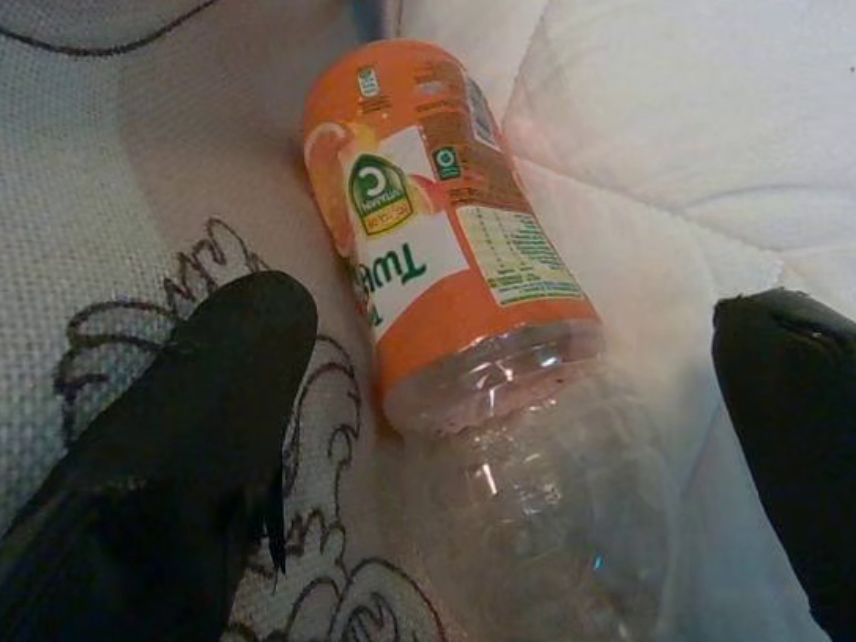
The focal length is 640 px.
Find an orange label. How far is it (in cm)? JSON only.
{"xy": [440, 264], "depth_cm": 12.8}
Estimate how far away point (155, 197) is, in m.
0.105
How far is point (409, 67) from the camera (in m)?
0.151
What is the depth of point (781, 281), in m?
0.142
